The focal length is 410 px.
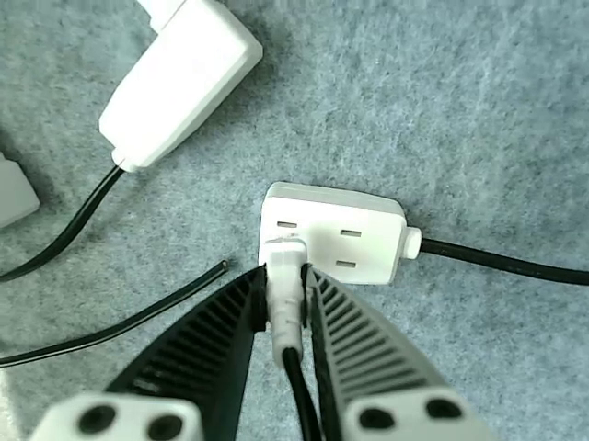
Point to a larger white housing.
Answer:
(179, 77)

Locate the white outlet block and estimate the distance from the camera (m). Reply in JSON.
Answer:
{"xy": [345, 230], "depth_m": 0.148}

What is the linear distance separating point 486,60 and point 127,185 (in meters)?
0.131

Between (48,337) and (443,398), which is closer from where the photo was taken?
(443,398)

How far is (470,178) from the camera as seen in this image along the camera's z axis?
15.0cm

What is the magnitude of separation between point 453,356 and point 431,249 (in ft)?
0.201

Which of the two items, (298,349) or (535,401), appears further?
(535,401)

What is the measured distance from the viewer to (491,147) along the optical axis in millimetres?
145

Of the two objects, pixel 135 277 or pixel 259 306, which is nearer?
pixel 259 306

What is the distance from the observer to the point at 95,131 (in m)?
0.153

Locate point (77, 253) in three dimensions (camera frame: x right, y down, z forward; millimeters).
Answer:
(-87, 13, 167)

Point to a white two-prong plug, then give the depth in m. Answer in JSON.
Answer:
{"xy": [284, 308], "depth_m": 0.124}

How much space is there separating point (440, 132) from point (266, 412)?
146 millimetres

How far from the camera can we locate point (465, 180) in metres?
0.150

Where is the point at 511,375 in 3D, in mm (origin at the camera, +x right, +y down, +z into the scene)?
(95, 68, 184)

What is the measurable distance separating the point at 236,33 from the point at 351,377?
0.103 meters

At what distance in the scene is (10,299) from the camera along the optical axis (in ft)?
0.584

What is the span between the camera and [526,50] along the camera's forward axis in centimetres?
13.2

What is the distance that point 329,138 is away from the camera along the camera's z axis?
146 millimetres

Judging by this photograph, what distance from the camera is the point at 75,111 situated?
0.151m
